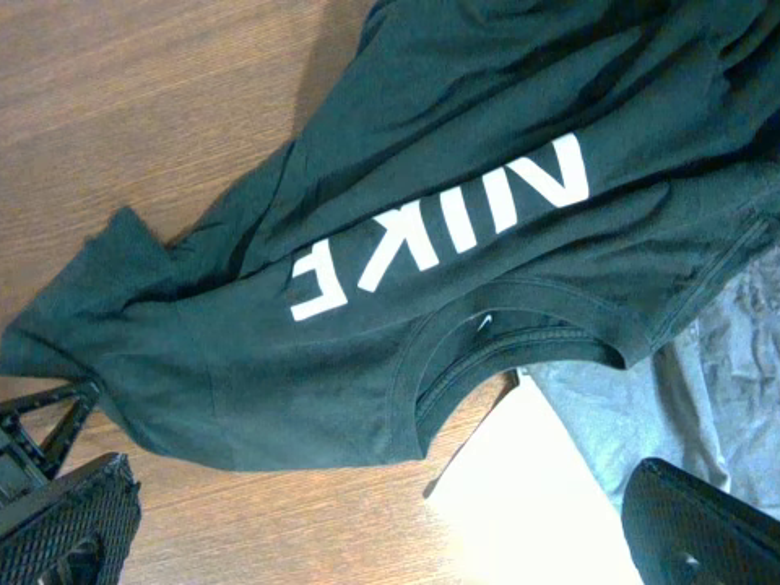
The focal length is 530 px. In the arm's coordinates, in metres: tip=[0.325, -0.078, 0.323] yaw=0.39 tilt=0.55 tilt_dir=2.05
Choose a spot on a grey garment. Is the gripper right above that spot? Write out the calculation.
Grey garment: pixel (762, 403)
Where the gripper would land: (405, 384)
Gap right in the picture ≈ 0.252 m
Gap up in the picture ≈ -0.012 m
Picture right, in the arm's axes = (cos(yaw), sin(yaw)) = (cos(0.39), sin(0.39)) = (0.925, 0.380)
Picture up, in the arm's axes = (-sin(yaw), cos(yaw)) = (-0.380, 0.925)
Move = gap right × picture right + gap up × picture up = 0.252 × (0.925, 0.380) + (-0.012) × (-0.380, 0.925) = (0.238, 0.085) m
Goal = tip + move = (0.325, -0.078) + (0.238, 0.085) = (0.563, 0.007) m
Length of the move = √(0.238² + 0.085²) = 0.253 m
Lined up (within 0.02 m)? 0.253 ≥ 0.02, so no
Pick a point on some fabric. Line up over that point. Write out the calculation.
Fabric: pixel (556, 155)
Where the gripper would land: (405, 384)
Gap right in the picture ≈ 0.110 m
Gap up in the picture ≈ 0.165 m
Picture right, in the arm's axes = (cos(yaw), sin(yaw)) = (cos(0.39), sin(0.39)) = (0.925, 0.380)
Picture up, in the arm's axes = (-sin(yaw), cos(yaw)) = (-0.380, 0.925)
Move = gap right × picture right + gap up × picture up = 0.110 × (0.925, 0.380) + 0.165 × (-0.380, 0.925) = (0.039, 0.194) m
Goal = tip + move = (0.325, -0.078) + (0.039, 0.194) = (0.364, 0.116) m
Length of the move = √(0.039² + 0.194²) = 0.198 m
Lined up before the move (within 0.02 m)? 0.198 ≥ 0.02, so no
